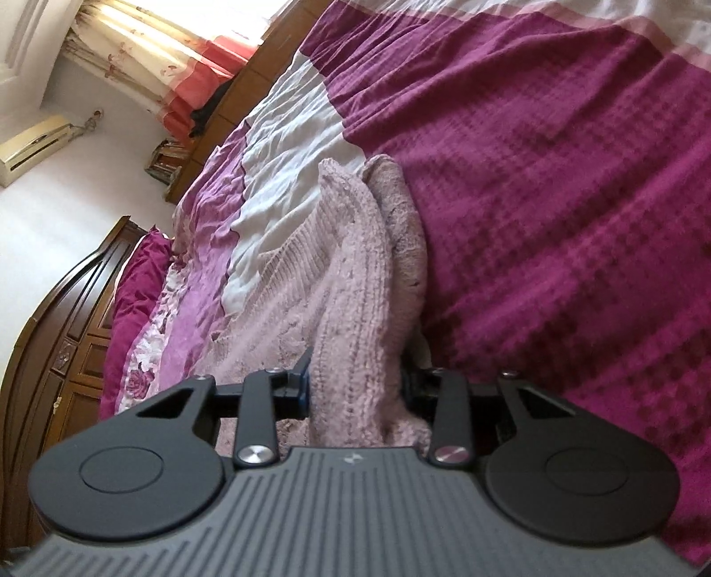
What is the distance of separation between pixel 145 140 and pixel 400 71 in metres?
2.800

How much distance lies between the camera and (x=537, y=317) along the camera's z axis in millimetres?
100

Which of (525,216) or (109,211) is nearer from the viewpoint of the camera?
(525,216)

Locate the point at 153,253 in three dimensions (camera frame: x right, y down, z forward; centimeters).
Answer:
(-83.3, -9.7, 119.9)

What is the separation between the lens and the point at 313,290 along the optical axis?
19.3 centimetres

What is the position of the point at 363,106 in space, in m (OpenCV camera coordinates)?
(0.010, -0.191, 0.337)

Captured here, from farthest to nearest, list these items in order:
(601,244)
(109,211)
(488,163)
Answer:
(109,211), (488,163), (601,244)

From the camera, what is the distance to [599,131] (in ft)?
0.318

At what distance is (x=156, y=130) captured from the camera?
2.180 m

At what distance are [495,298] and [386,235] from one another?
2.16 inches

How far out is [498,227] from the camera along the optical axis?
0.129m

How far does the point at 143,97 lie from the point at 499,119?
2.769 meters

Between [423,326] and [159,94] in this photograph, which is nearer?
[423,326]

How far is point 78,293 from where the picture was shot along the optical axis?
49.61 inches

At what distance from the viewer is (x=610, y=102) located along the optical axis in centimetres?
9.4

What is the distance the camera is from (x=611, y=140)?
91 millimetres

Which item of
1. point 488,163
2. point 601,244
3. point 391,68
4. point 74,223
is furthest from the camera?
point 74,223

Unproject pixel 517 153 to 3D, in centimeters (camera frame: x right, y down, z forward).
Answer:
(7.4, -5.7, 13.2)

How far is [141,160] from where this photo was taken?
7.537 ft

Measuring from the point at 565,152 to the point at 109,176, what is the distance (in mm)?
2768

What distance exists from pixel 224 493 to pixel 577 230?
125 mm

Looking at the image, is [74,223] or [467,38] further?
[74,223]

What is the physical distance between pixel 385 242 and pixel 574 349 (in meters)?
0.087
